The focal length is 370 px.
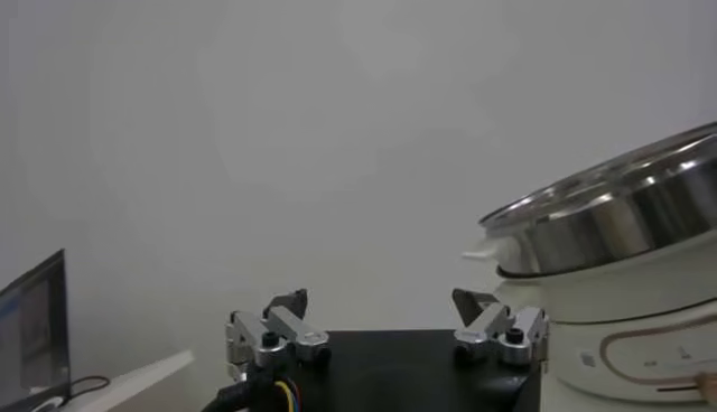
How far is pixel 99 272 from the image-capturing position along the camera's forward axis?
2.483ft

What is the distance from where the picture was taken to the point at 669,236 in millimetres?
311

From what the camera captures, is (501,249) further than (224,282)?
No

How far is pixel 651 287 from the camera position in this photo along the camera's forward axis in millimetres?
324

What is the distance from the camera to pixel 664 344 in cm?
32.0

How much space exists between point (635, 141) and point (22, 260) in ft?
4.162

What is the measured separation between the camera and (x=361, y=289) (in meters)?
0.742

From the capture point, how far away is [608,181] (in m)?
0.330

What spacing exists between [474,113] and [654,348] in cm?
50.4

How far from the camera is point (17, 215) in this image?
0.759m

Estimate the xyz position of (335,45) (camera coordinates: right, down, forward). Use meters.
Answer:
(-0.052, -0.322, 0.720)

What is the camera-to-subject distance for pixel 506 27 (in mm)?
708

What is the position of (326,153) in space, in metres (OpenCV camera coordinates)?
(-0.070, -0.110, 0.731)

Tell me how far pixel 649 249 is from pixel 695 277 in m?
0.042

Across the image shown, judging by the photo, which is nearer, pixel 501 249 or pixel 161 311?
pixel 501 249

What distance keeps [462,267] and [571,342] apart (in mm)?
359

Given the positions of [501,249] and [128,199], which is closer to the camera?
[501,249]

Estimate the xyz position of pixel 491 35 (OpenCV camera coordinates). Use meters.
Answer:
(0.251, -0.338, 0.710)

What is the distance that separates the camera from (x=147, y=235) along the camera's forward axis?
750 millimetres

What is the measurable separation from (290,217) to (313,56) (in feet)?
1.054

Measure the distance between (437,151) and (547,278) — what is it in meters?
0.395
